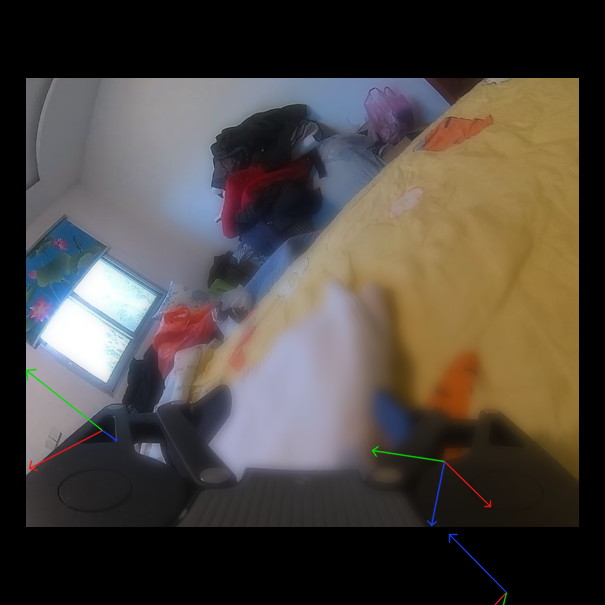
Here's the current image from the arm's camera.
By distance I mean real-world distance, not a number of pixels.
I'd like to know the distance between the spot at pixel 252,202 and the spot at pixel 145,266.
The direct distance between the spot at pixel 252,202 and the spot at pixel 145,266 works out to 1.63 metres.

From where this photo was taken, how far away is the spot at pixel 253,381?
From the viewpoint of this photo, the spot at pixel 253,381 is 0.45 metres away.

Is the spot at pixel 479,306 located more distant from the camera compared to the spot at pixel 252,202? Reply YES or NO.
NO.

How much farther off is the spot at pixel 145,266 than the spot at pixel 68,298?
How much farther the spot at pixel 145,266 is than the spot at pixel 68,298 from the camera: 0.61 metres.

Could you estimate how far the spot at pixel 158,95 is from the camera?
In this image, the depth of the spot at pixel 158,95 is roughly 1.73 metres.

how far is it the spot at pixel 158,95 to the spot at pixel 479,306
The vector from the spot at pixel 158,95 to the spot at pixel 479,306 has a length of 2.66 metres.

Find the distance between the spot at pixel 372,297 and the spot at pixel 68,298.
In the real scene, the spot at pixel 372,297 and the spot at pixel 68,298 are separated by 2.68 metres, point to point.

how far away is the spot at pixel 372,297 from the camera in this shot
From the lens, the spot at pixel 372,297 is about 0.28 metres away.

